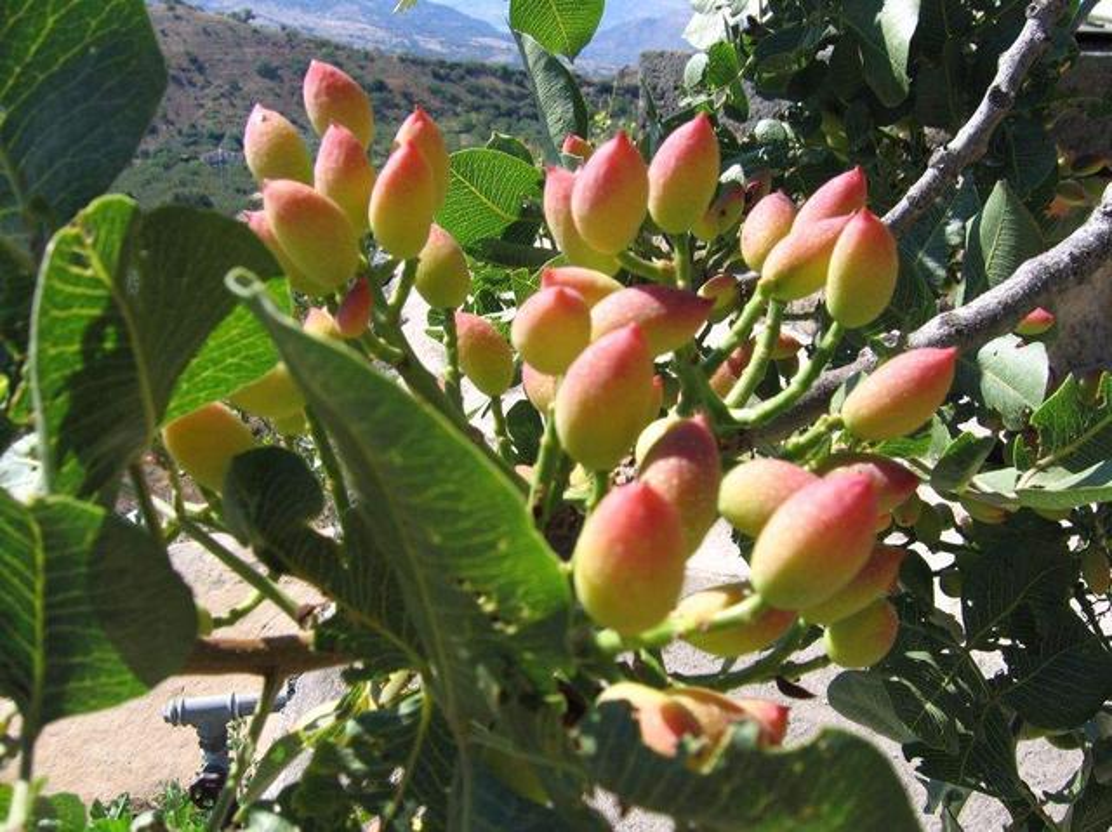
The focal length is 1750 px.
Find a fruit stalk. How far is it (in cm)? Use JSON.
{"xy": [681, 627], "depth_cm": 26.8}
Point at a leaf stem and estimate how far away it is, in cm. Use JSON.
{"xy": [242, 570], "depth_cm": 30.4}
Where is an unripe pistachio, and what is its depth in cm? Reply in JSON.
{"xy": [629, 560], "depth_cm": 25.3}
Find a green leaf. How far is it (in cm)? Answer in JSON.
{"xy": [435, 527], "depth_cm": 24.0}
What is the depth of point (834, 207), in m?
0.356
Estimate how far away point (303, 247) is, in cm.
31.3
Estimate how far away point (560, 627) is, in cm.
25.3
